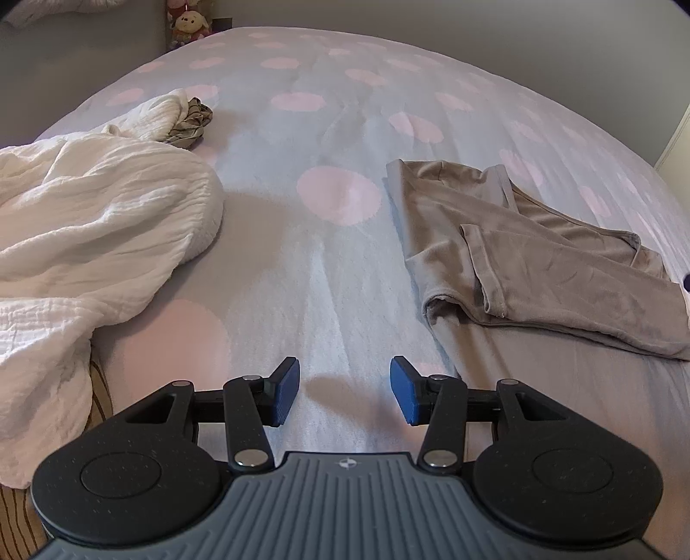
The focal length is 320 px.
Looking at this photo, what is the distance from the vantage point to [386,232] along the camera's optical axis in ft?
0.788

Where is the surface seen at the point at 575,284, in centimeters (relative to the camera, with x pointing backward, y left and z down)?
(-23.6, -20.7, -0.2)

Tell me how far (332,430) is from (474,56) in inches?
72.59

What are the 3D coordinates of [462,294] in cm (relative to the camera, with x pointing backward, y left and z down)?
(-20.5, -7.8, 0.5)

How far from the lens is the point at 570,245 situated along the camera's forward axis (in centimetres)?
27.1

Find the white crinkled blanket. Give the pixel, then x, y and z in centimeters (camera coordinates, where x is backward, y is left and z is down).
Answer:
(86, 223), at (-14.6, 16.0, -3.9)

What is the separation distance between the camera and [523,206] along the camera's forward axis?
29.1 centimetres

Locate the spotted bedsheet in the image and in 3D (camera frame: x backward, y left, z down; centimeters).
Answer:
[301, 129], at (-31.1, 4.8, -16.9)

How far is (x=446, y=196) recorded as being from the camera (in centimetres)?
26.3

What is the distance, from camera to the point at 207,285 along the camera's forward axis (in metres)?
0.190

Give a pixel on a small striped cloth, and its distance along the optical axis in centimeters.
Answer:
(191, 122), 27.2 centimeters

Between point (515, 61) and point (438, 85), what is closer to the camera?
point (438, 85)

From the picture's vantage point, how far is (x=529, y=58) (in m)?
1.182

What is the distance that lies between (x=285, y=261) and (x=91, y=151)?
17.2cm

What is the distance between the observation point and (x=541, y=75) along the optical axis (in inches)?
48.53

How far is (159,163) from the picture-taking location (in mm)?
183

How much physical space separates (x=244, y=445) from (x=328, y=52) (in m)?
0.703

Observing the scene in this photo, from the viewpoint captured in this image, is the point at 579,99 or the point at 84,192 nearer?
the point at 84,192

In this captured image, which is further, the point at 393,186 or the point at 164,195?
the point at 393,186

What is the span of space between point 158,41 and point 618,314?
211.5 centimetres
